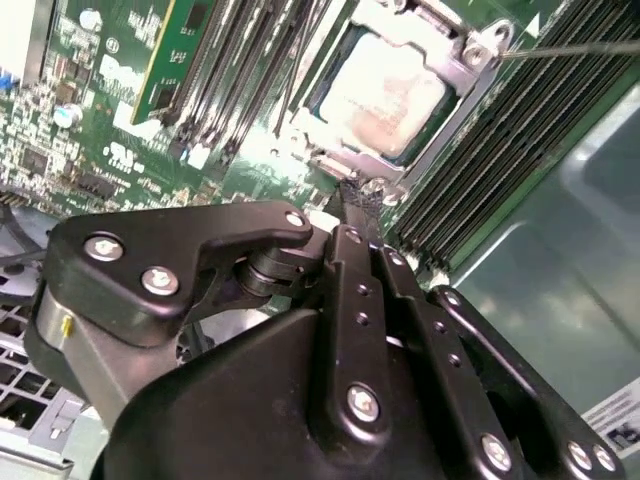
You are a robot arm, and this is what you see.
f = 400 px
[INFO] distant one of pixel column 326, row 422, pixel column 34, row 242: Pixel column 34, row 242.
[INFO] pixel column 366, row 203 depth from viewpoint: 16.0 centimeters.
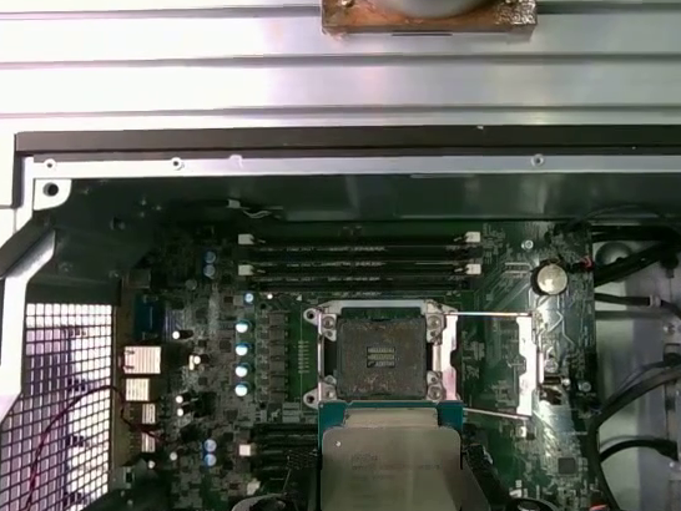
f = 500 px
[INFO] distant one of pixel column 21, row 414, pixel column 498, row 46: Pixel column 498, row 46.
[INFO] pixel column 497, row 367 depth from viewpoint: 32.1 centimeters.
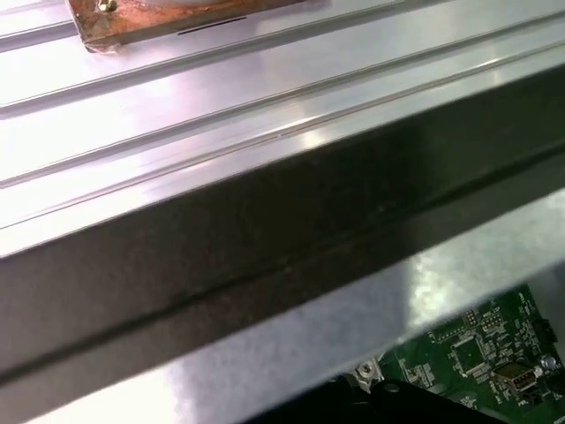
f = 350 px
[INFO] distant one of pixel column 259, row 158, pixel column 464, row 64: Pixel column 464, row 64.
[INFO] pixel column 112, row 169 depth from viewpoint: 19.3 centimeters.
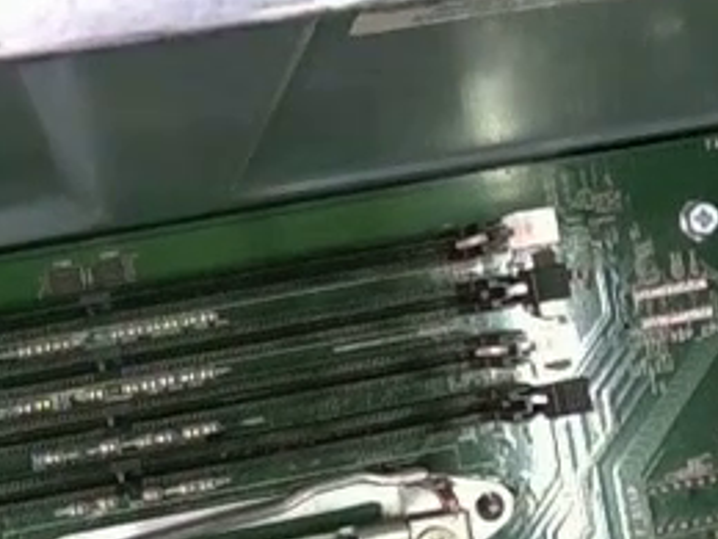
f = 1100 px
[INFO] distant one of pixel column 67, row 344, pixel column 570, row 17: Pixel column 67, row 344.
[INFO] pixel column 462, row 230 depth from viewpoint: 20.9 centimeters.
